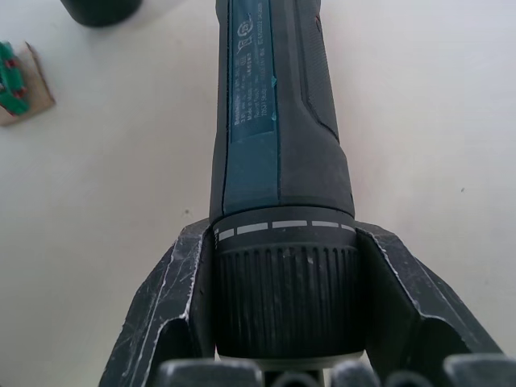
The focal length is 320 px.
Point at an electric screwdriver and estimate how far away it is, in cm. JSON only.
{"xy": [289, 306], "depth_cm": 6.6}
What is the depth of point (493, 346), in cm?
5.5
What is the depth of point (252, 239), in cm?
7.1
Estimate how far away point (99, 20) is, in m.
0.188
